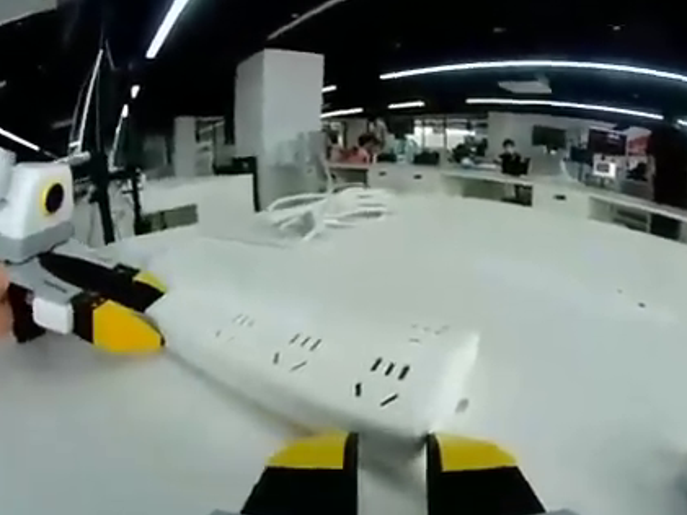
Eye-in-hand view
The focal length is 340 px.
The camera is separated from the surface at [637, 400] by 127 millimeters.
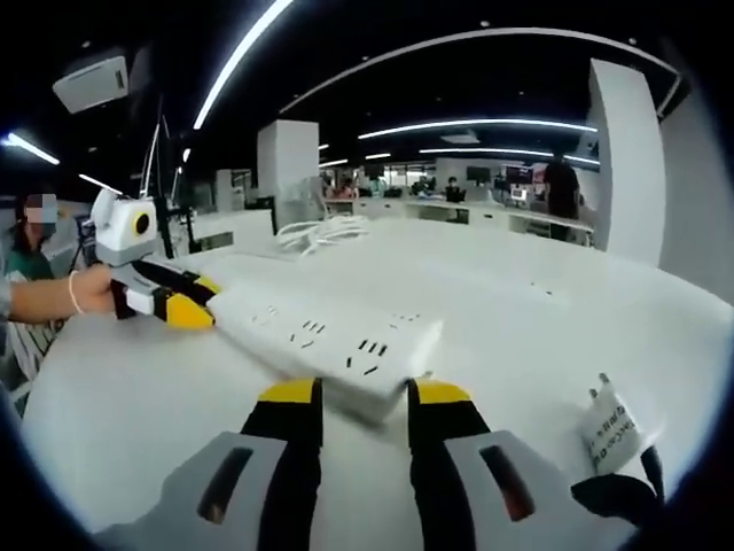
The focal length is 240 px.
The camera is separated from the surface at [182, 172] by 1206 millimeters.
